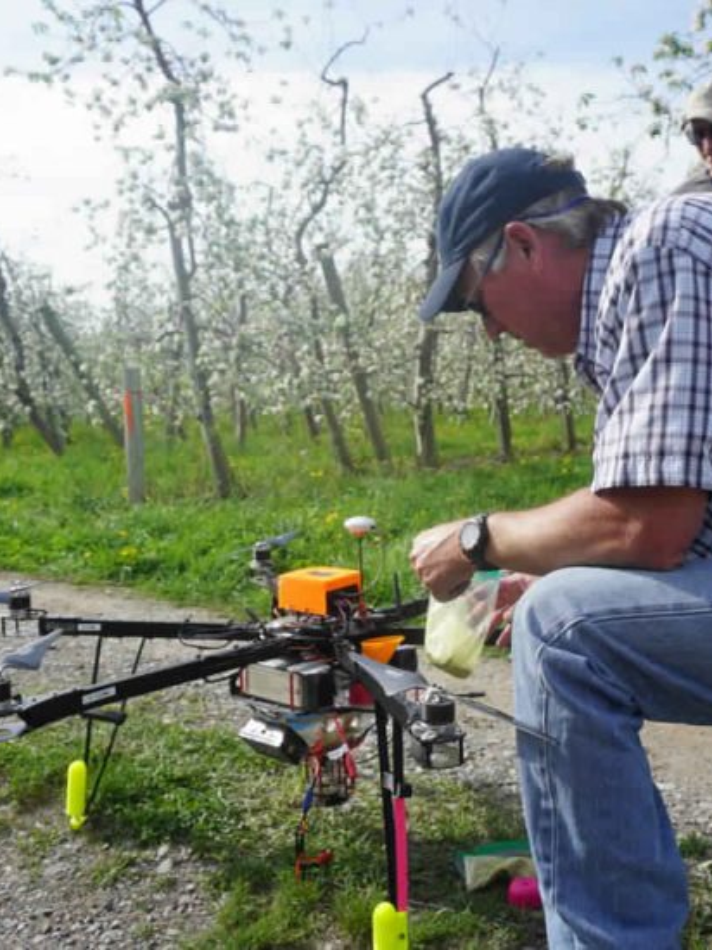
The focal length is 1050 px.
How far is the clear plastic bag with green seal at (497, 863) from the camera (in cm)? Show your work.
Endpoints: (460, 872), (531, 855)
Real size: about 18.8 cm
Apparent size = sqrt((531 - 460)^2 + (872 - 855)^2) = 73 px
Distance = focal length * real size / apparent size = 1050 * 18.8 / 73 = 270.4 cm
